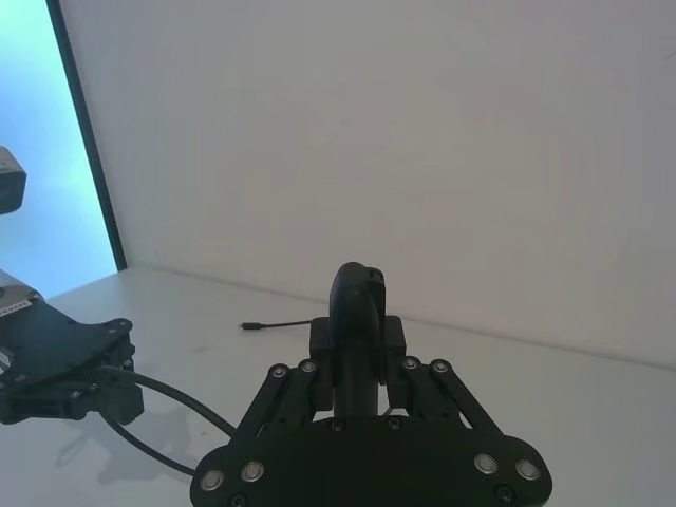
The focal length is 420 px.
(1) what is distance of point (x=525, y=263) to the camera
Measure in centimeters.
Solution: Roughly 52 centimeters from the viewpoint.
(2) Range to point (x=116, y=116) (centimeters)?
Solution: 82 centimeters.
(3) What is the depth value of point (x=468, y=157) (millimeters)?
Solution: 514 millimeters or so.
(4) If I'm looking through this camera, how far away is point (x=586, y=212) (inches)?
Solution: Its depth is about 19 inches.
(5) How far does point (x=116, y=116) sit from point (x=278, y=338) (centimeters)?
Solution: I'd say 57 centimeters.
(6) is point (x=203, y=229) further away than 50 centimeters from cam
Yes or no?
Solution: Yes.
